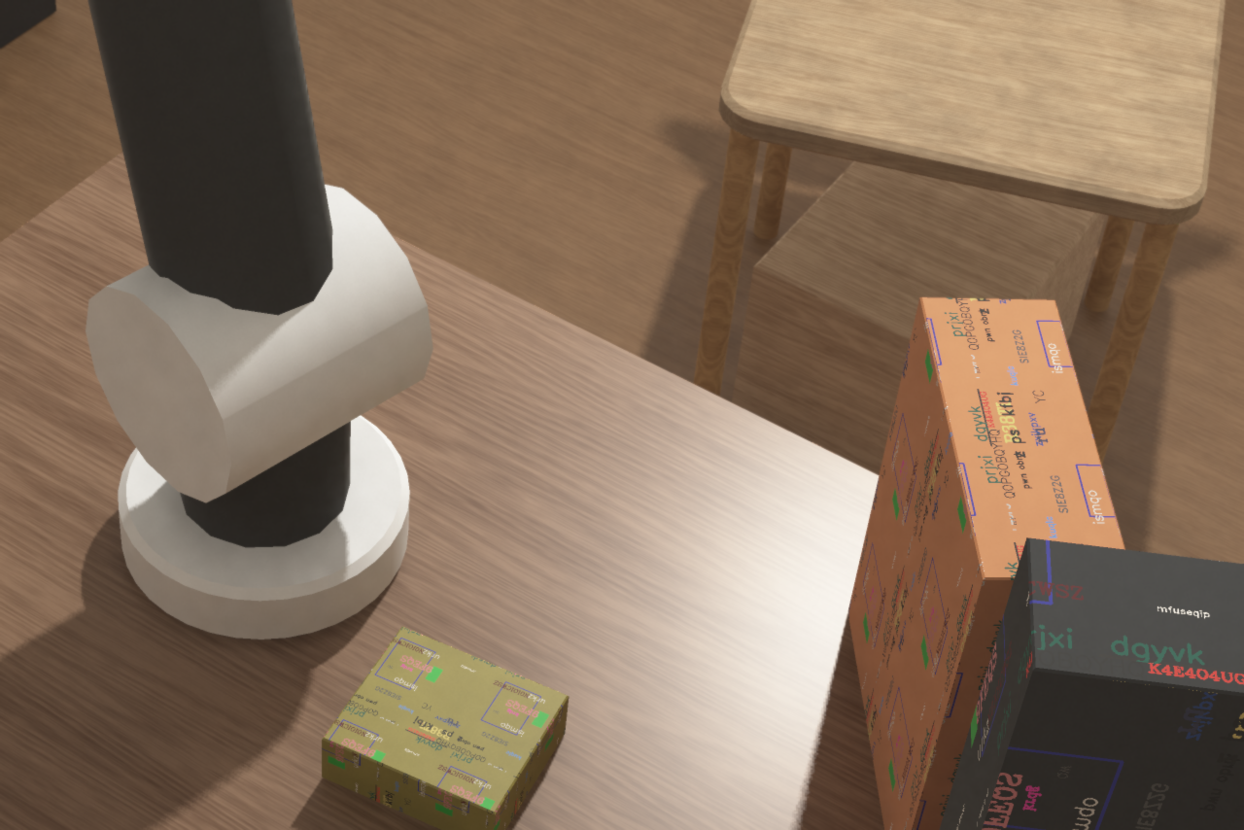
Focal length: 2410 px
which is nearer, point <1182, 581> or point <915, 390>
Point <1182, 581>.
which is nearer, point <1009, 566> or point <504, 745>
Point <1009, 566>.
Quick one: depth of the box at pixel <963, 528> (metres)?
0.929 metres.
Quick one: depth of point <412, 768> (metres)?
1.030 metres.
Compute the norm of the vector from the box at pixel <963, 528> to point <504, 745>. (in metres)
0.237 metres.
How far does point <977, 463> lie from the point of view of this shot (metres)?
0.941 metres.
